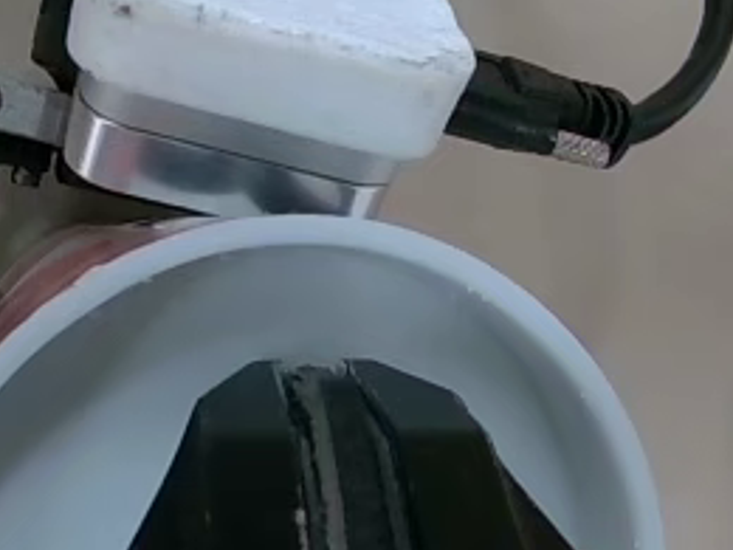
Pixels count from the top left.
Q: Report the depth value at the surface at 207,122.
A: 13.2 cm
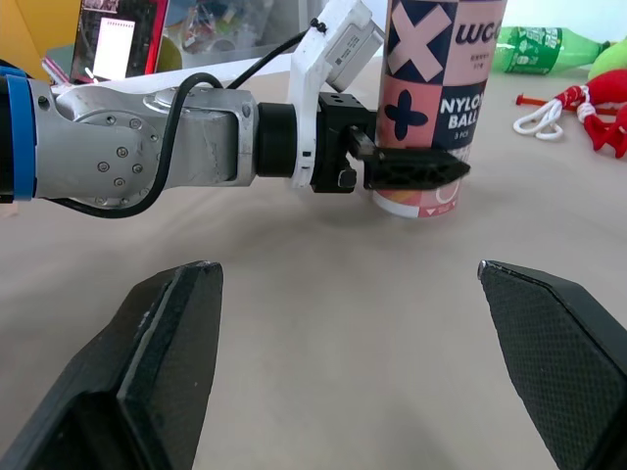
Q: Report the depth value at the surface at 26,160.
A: 18.9 cm
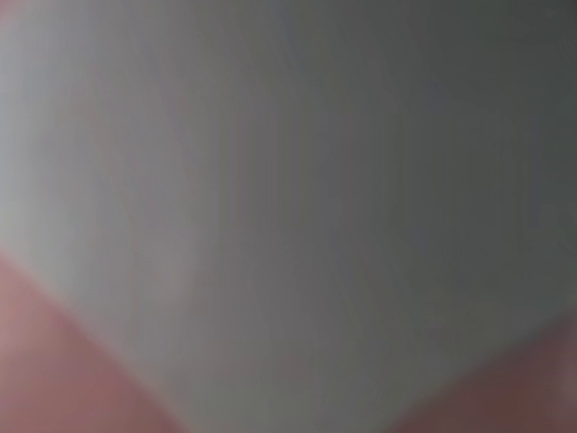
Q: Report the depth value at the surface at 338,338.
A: 5.2 cm
